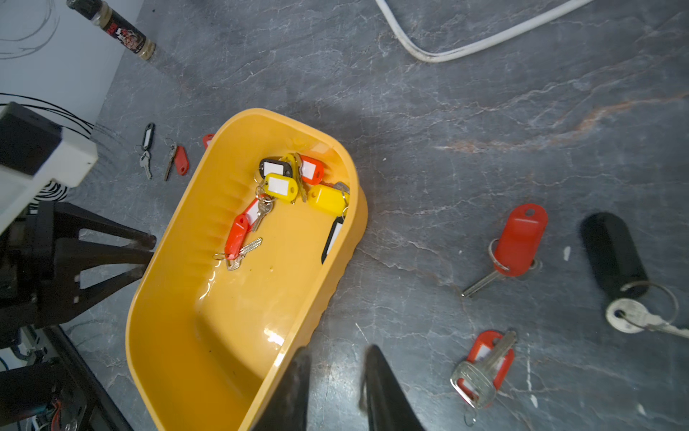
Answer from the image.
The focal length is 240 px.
> If this picture were rotated 180 degrees, would the red tag near column 525, row 228 end up to the left or right of the yellow tag near column 281, row 186?
Left.
> To help a person at the camera spot the yellow tag near column 281, row 186, should I tell them it's left or right of the red tag near column 525, row 228?
Left.
